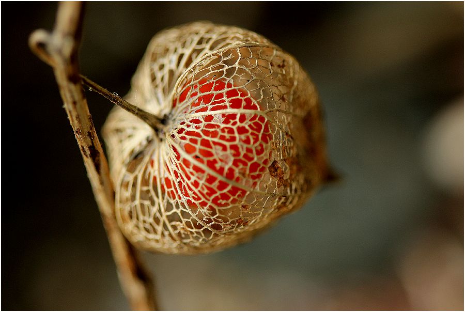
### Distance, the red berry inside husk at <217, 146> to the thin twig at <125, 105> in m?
0.011 metres

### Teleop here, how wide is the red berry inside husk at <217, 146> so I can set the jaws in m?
0.014 metres

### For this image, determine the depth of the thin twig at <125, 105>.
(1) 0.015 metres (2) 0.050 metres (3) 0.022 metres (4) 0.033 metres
(2)

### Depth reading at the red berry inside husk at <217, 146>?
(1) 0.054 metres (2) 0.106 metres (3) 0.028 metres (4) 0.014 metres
(1)

